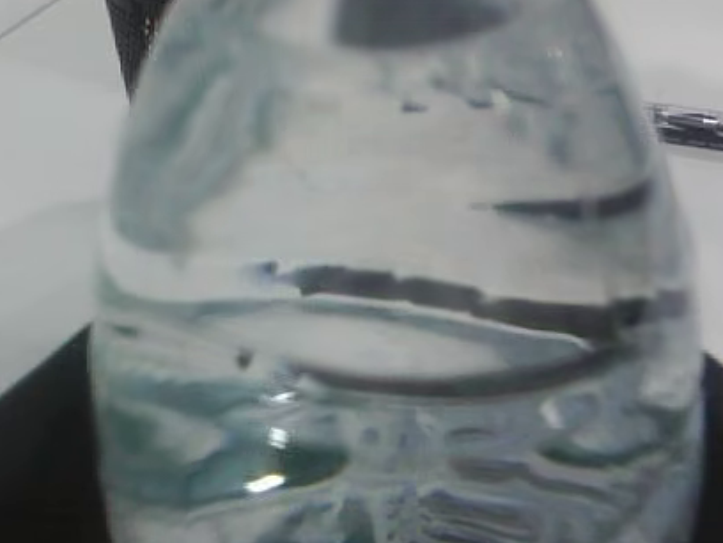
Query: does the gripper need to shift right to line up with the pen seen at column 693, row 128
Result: Yes
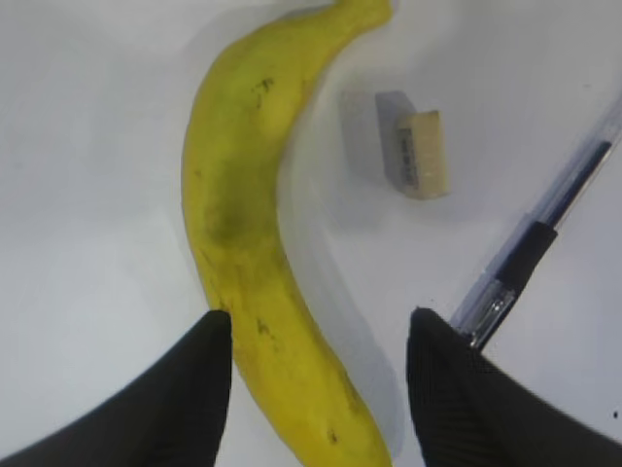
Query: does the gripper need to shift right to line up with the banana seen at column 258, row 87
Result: No
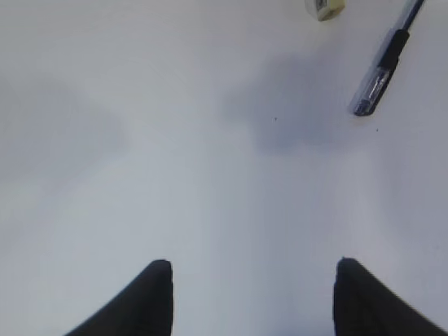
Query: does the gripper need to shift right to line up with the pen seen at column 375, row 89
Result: Yes
